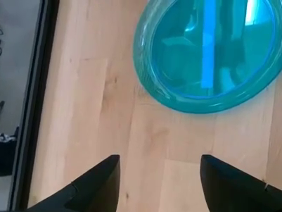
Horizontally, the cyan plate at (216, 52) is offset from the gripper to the right.
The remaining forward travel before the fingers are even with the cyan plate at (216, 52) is 140 millimeters.
